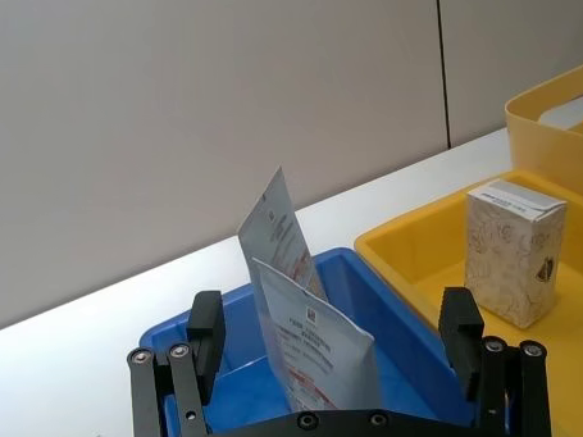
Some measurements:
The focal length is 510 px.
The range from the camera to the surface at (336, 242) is 536 mm.
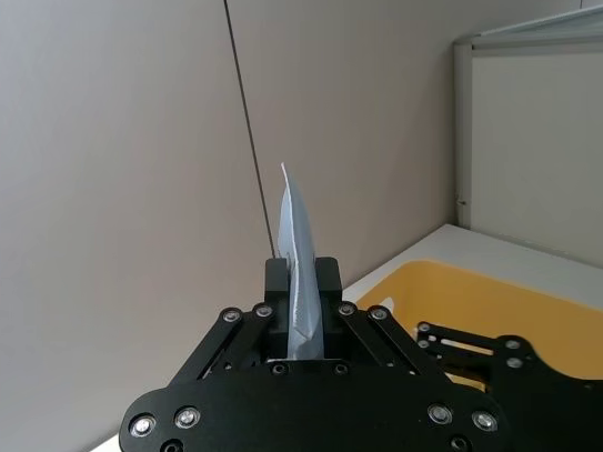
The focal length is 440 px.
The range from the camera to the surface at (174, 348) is 554 mm.
